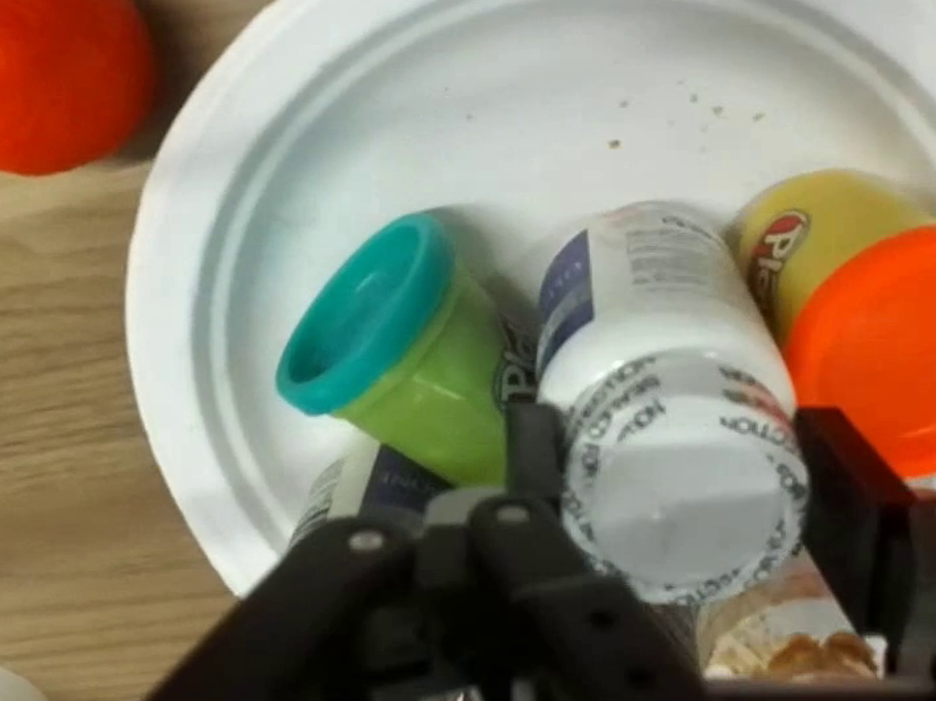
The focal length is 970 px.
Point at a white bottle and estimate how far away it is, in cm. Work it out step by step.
Position in the image: (664, 376)
Endpoints: (566, 424), (789, 380)
Apparent span = sqrt((789 - 566)**2 + (424 - 380)**2) = 227 px
Real span ~ 4.0 cm
Distance = focal length * real span / apparent span = 970 * 4.0 / 227 = 17.1 cm
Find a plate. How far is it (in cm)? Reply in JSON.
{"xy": [599, 41], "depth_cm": 20.8}
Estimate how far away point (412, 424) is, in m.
0.204
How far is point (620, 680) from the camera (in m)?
0.088
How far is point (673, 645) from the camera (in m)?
0.093
